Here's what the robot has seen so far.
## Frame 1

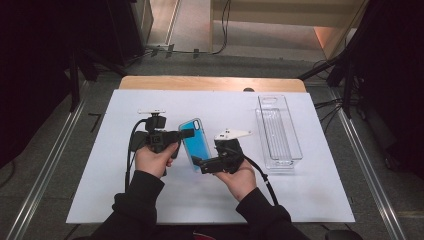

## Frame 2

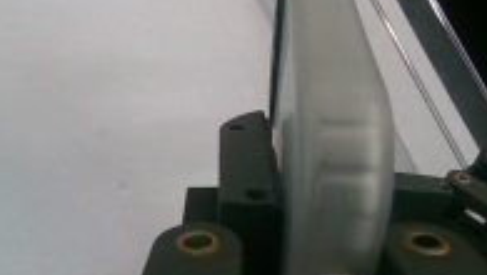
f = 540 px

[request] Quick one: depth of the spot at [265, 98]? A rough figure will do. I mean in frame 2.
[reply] The depth is 13 inches.
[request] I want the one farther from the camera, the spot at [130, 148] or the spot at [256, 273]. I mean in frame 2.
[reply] That would be the spot at [130, 148].
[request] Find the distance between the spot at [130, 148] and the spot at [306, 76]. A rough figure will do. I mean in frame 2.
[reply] That's roughly 7 inches.
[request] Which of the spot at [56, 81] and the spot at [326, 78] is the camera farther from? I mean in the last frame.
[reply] That would be the spot at [56, 81].
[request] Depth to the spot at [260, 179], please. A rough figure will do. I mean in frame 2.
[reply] That's 4 inches.
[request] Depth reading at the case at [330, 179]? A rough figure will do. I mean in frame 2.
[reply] About 3 inches from the camera.
